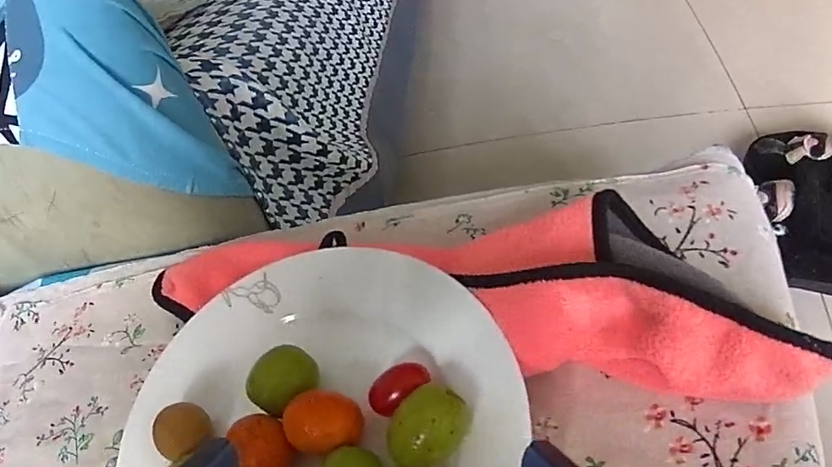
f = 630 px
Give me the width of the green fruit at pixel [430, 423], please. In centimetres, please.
3.5 centimetres.
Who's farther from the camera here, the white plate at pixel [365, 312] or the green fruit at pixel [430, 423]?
The white plate.
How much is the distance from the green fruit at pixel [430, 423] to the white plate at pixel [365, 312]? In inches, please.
3.1 inches.
